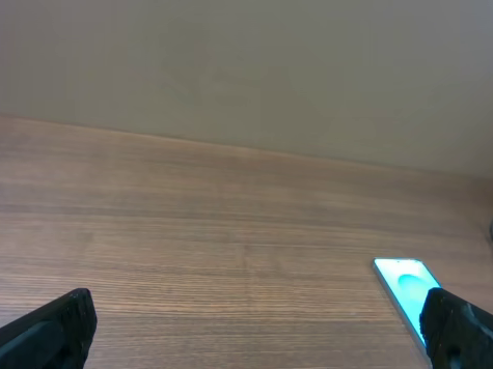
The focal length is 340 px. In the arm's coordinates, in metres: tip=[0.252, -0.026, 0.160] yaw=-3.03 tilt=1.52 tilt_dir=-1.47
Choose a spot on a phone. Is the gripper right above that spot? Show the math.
Phone: at (407, 278)
Spot straight below the gripper: below the image
Gap right in the image ≈ 0.208 m
Gap up in the image ≈ 0.222 m
Image right, in the arm's axes = (cos(yaw), sin(yaw)) = (cos(-3.03), sin(-3.03)) = (-0.994, -0.111)
Image up, in the arm's axes = (-sin(yaw), cos(yaw)) = (0.111, -0.994)
Move = gap right × image right + gap up × image up = 0.208 × (-0.994, -0.111) + 0.222 × (0.111, -0.994) = (-0.182, -0.244) m
New position = tip + move = (0.252, -0.026) + (-0.182, -0.244) = (0.070, -0.270) m
Length of the move = √((-0.182)² + (-0.244)²) = 0.304 m
Lined up (within 0.02 m)? 0.304 ≥ 0.02, so no
